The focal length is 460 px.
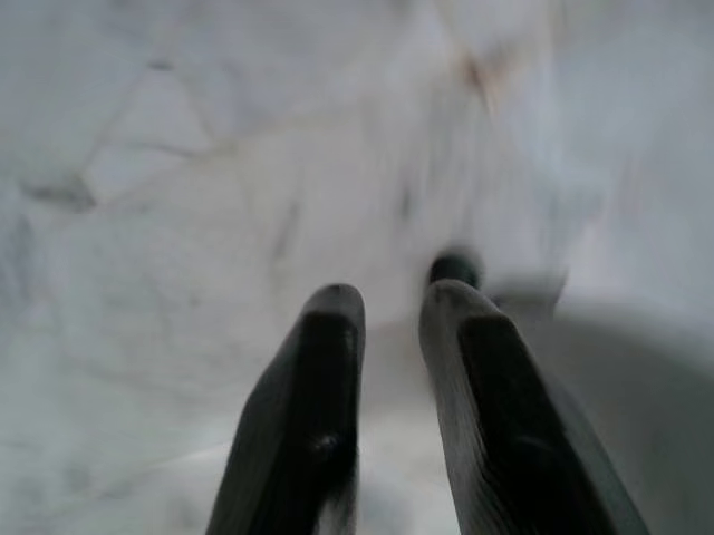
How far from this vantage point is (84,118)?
0.853 metres

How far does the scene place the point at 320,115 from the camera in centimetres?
69.7

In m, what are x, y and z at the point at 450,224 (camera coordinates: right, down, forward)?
(0.129, -0.063, 0.661)

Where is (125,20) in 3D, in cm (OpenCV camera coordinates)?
(-44.9, -47.3, 86.7)

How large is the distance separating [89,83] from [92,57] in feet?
0.170

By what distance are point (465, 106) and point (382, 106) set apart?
12.4cm

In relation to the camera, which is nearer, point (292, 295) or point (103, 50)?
point (292, 295)

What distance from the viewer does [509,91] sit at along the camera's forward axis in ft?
2.214

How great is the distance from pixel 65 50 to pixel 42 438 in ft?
2.389

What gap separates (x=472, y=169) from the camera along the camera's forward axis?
666 millimetres

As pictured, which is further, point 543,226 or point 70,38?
point 70,38

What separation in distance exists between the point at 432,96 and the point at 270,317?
40.7cm

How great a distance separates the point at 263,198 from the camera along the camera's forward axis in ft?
2.275

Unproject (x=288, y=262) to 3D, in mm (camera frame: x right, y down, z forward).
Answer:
(-108, -8, 680)

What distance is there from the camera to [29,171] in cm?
85.2

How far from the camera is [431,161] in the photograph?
0.672 metres

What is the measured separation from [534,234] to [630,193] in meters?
0.151

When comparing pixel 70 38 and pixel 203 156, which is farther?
pixel 70 38

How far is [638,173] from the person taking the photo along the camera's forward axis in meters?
0.656

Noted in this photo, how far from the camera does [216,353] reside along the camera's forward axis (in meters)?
0.691

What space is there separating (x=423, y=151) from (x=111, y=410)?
2.214 feet
